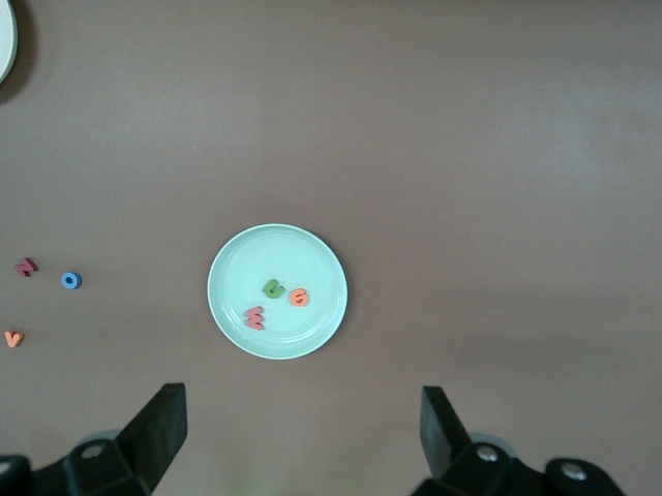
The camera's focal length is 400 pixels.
Is the green plate near (239, 269) left or right of the robot hand? left
The green plate near (239, 269): still ahead of the fingertips after they advance 20 inches in the direction they face? No
